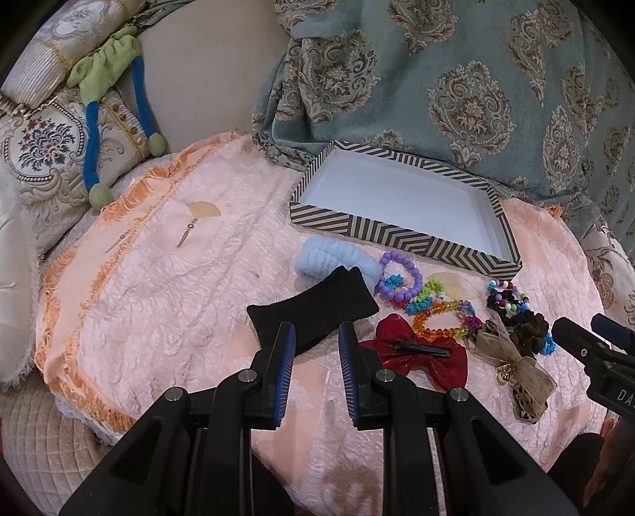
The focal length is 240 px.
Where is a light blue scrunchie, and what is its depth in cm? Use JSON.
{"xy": [320, 255], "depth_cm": 23.2}
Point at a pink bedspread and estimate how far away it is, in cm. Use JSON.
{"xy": [146, 316], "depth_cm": 20.6}
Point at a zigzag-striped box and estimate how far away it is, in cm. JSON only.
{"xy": [347, 190], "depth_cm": 37.7}
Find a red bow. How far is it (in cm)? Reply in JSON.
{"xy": [448, 373], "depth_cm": 17.6}
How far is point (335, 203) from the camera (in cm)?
35.6
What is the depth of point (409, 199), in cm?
36.9
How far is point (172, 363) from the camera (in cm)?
18.3
